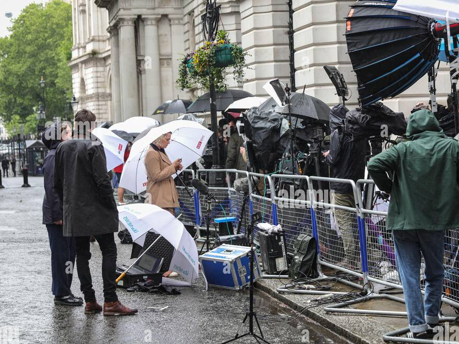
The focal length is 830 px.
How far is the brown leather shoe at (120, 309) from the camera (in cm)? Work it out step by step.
Edges: (102, 309), (137, 309)
Real size parallel to the image plane ~ 38.5 cm
Size in the image = 137 - 102 = 35 px
Depth = focal length * real size / size in the image = 830 * 38.5 / 35 = 913.0 cm
